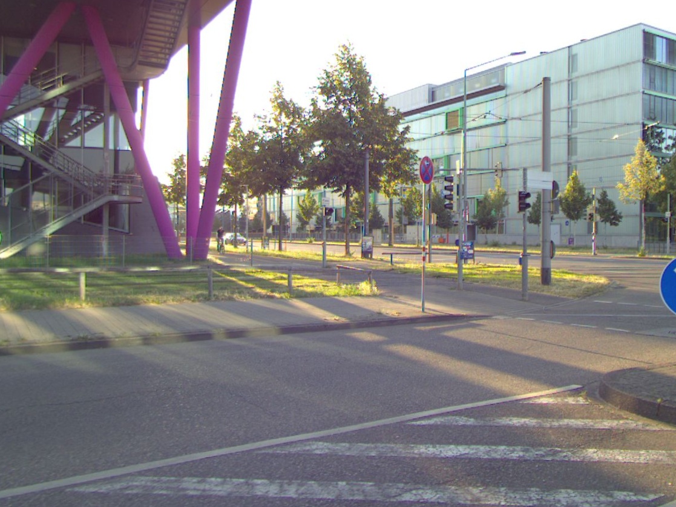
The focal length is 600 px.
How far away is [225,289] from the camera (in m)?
15.4

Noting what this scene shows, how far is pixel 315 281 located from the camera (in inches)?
731

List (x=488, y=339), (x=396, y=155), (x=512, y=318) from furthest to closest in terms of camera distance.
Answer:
(x=396, y=155)
(x=512, y=318)
(x=488, y=339)

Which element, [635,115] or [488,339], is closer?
[488,339]

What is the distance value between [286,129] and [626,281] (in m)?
32.3

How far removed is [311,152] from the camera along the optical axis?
40.0m

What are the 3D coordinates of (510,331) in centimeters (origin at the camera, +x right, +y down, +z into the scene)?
(285, 123, 985)

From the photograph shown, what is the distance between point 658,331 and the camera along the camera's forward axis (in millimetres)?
9895

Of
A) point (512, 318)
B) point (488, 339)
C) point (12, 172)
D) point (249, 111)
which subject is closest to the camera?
point (488, 339)

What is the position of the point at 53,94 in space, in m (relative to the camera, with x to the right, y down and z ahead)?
(-14.28, -7.72, 29.93)

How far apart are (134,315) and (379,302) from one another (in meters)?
5.15

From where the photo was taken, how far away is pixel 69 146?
33717 mm

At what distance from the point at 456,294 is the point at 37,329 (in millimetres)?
10312

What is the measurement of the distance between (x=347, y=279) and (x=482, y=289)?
4653 millimetres

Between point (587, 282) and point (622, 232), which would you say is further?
point (622, 232)

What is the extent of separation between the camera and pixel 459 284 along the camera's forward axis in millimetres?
18342

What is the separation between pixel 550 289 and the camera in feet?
57.0

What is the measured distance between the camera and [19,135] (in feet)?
111

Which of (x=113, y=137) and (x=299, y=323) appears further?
(x=113, y=137)

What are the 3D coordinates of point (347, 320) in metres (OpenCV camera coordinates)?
(0.18, 1.19, 11.14)

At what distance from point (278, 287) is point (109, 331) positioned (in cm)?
752

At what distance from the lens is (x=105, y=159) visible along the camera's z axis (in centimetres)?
3137

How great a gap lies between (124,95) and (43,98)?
3964 millimetres
